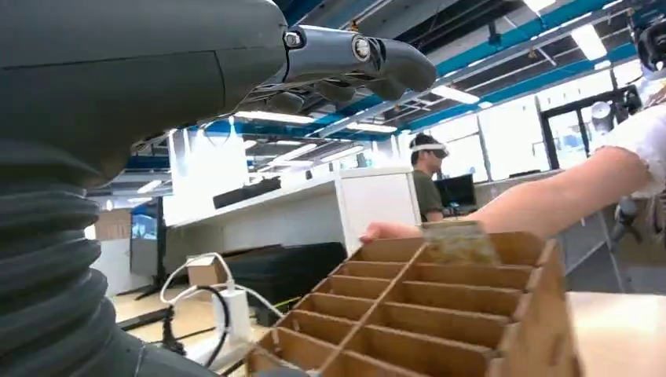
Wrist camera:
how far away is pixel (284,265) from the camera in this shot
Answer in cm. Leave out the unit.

69.3

